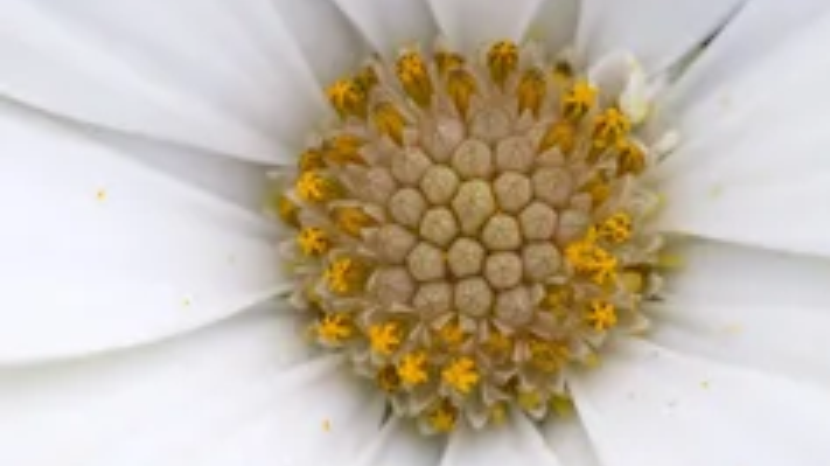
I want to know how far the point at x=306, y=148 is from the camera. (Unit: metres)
It's 0.146 metres away.
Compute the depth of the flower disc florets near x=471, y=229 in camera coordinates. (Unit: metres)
0.148 metres from the camera.
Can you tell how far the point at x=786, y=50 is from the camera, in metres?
Its depth is about 0.140 metres.
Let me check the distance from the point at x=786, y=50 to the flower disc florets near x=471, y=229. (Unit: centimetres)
It's about 1.4 centimetres.
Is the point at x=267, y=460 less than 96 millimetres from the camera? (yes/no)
No.
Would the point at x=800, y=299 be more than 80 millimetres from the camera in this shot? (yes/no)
Yes.
